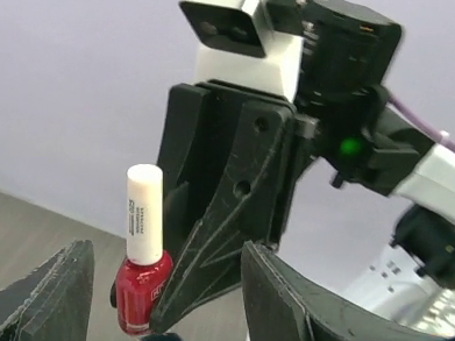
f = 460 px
Going sideways, which direction moves the gripper toward the bottle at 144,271: right or left?
left
Horizontally in the frame, is the hand to the right or left of the white cap at 144,240?
right
